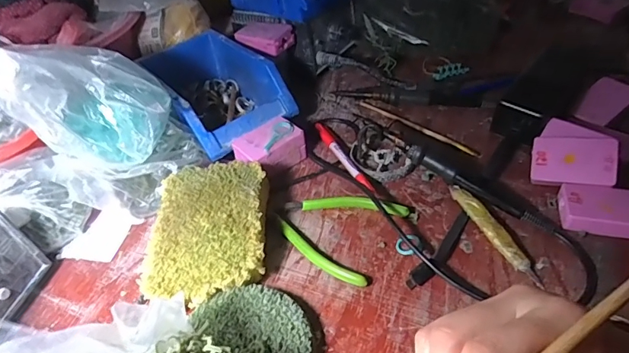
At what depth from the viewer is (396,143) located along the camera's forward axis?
0.44 metres

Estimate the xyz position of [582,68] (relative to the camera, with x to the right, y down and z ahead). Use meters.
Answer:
(0.326, -0.132, 0.525)

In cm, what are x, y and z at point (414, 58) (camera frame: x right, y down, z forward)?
(14.6, -17.3, 62.9)

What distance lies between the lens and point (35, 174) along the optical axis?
0.40 m

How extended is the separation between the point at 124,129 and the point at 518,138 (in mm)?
401

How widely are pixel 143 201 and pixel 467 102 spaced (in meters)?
0.40

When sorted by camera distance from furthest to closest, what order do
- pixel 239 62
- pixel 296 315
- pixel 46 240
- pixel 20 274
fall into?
pixel 239 62 → pixel 46 240 → pixel 20 274 → pixel 296 315

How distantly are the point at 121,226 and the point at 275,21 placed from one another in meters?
0.33

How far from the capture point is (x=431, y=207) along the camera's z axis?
42.1 centimetres

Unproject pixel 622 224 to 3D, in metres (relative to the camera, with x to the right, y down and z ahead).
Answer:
(0.262, 0.041, 0.367)

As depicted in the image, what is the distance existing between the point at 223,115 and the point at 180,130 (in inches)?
3.26

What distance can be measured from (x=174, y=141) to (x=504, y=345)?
373 mm

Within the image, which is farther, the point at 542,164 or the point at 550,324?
the point at 542,164

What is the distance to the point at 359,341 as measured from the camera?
0.33 metres

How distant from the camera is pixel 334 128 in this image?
535 millimetres

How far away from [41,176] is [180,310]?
0.22 metres

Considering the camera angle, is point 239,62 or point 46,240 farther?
point 239,62

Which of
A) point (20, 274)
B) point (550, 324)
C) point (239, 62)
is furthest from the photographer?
point (239, 62)

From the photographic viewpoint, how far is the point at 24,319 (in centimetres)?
36.6

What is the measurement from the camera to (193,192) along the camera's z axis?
0.39m

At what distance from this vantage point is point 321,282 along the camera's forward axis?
368mm

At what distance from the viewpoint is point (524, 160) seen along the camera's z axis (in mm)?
458

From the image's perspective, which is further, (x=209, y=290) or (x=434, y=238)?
(x=434, y=238)
